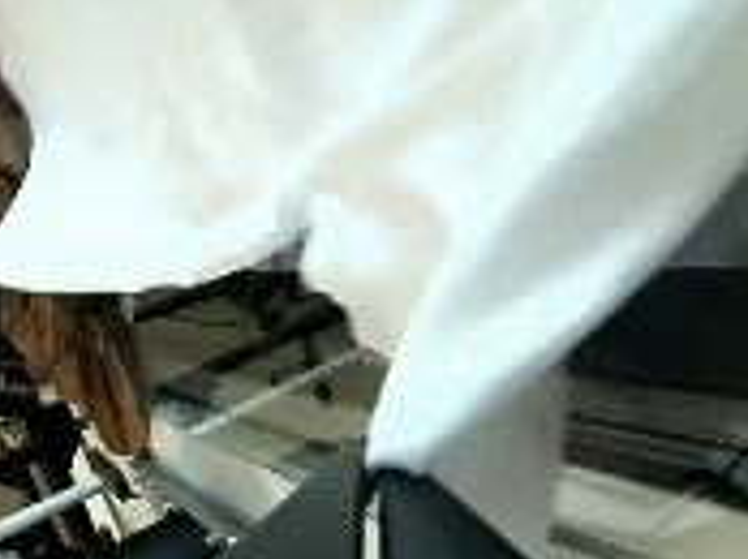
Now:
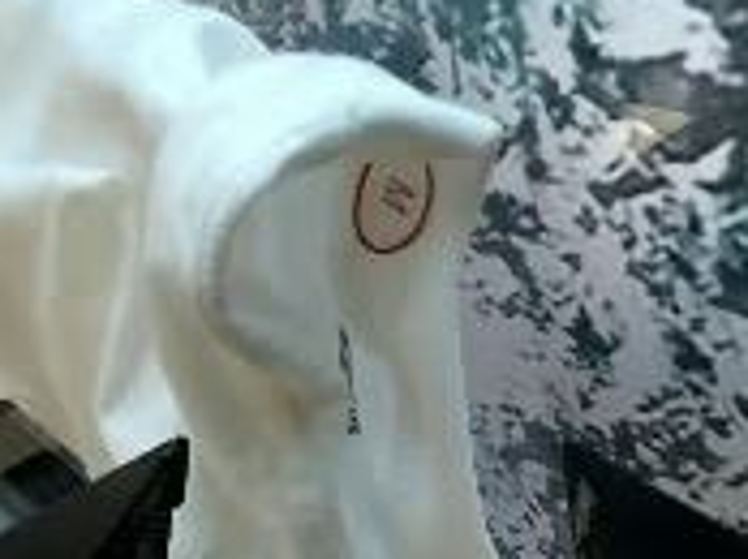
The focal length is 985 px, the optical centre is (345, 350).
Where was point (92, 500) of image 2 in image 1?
on the gripper
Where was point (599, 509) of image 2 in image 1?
on the gripper
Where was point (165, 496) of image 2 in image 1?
on the gripper
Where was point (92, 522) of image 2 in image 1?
on the gripper
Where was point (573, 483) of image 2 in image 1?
on the gripper
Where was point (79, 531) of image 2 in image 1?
on the gripper
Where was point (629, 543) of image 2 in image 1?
on the gripper
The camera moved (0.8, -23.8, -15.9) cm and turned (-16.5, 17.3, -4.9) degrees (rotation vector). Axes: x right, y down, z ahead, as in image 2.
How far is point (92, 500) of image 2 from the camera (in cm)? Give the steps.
Match in image 1: it moves with the camera, so can't triangulate
Estimated depth ≈ 13.6 cm
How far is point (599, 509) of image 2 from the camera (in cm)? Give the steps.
Match in image 1: it moves with the camera, so can't triangulate
Estimated depth ≈ 14.5 cm
